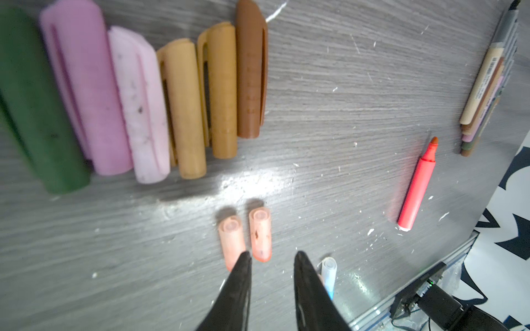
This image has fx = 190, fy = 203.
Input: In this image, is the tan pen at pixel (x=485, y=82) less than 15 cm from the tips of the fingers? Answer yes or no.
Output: no
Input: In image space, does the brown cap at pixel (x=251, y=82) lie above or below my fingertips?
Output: above
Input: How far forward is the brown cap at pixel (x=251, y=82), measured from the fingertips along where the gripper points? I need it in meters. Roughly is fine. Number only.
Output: 0.03
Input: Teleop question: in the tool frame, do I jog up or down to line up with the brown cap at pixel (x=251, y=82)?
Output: up
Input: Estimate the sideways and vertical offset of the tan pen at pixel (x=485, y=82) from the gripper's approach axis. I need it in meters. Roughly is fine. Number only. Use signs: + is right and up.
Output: (0.25, 0.07)
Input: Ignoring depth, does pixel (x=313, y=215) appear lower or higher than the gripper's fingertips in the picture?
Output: higher
